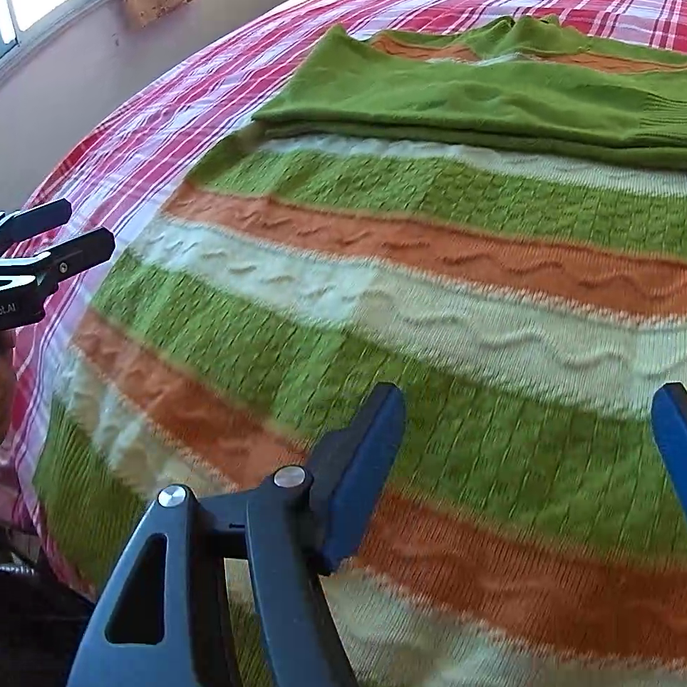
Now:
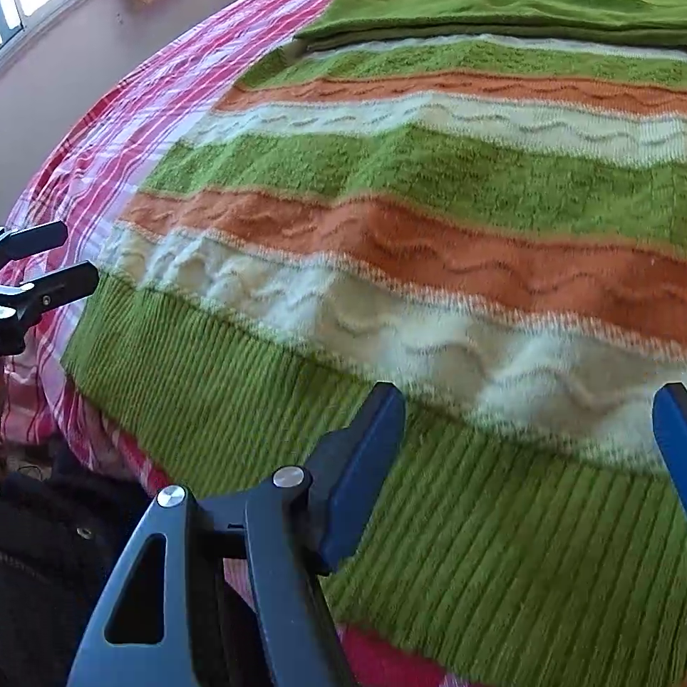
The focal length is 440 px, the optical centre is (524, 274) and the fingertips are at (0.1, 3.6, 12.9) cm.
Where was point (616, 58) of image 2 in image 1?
[617, 197]
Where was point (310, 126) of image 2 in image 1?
[247, 279]
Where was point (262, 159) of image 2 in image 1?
[197, 320]
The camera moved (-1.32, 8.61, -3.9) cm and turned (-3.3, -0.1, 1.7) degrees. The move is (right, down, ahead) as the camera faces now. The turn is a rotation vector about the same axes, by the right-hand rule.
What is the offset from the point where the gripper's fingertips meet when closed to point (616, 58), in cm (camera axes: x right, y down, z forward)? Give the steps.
Match in image 1: (617, 197)
Lens distortion: too large to triangulate
Estimated depth ≈ 25.3 cm
Right of the camera ≈ 5.9 cm
Down from the camera ≈ -13.8 cm
From the fingertips = (right, down, depth) - fingertips = (5.9, -13.8, 25.3) - (0.1, 3.6, 12.9) = (5.8, -17.4, 12.4) cm
Is that point where the fingertips would close? no
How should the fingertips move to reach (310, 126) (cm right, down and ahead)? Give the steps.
Match in image 1: (247, 279)
Lens distortion: too large to triangulate
Estimated depth ≈ 23.7 cm
Right of the camera ≈ -13.2 cm
Down from the camera ≈ -9.1 cm
From the fingertips = (right, down, depth) - fingertips = (-13.2, -9.1, 23.7) - (0.1, 3.6, 12.9) = (-13.3, -12.7, 10.8) cm
Is that point where the fingertips would close? no
